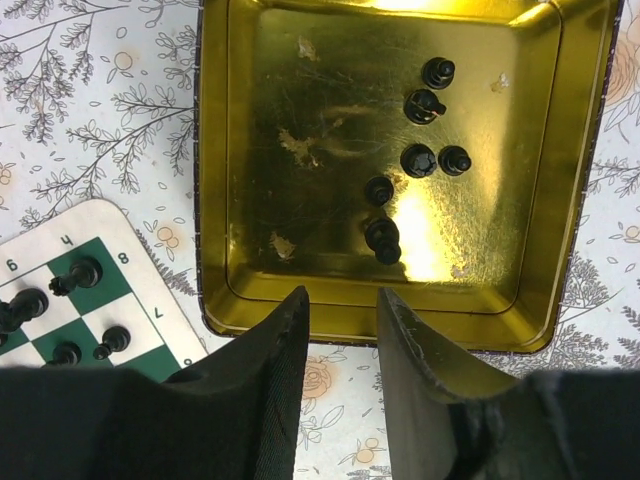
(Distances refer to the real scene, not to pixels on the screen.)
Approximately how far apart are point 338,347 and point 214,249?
9.9 cm

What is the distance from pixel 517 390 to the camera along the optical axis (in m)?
0.04

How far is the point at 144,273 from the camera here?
0.844 feet

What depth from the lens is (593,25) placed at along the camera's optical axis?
0.18 metres

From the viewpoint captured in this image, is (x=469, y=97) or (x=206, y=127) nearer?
(x=206, y=127)

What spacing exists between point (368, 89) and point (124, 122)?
132 mm

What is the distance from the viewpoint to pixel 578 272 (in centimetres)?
24.4

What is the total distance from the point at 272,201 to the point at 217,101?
0.06m

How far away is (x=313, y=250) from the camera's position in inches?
9.71

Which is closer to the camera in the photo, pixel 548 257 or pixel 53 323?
pixel 548 257

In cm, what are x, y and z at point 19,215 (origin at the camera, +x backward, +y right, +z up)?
(-25.5, -17.0, 1.4)

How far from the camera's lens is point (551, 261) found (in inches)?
8.08

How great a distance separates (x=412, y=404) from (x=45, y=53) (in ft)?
0.85

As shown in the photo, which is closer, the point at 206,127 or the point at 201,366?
the point at 201,366

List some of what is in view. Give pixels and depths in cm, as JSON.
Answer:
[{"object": "gold tin", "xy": [219, 200], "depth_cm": 22.2}]

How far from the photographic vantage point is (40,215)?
0.25 m

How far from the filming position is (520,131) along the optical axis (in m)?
0.22

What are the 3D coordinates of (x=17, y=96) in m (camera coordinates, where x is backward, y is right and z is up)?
(-0.240, -0.161, 0.077)
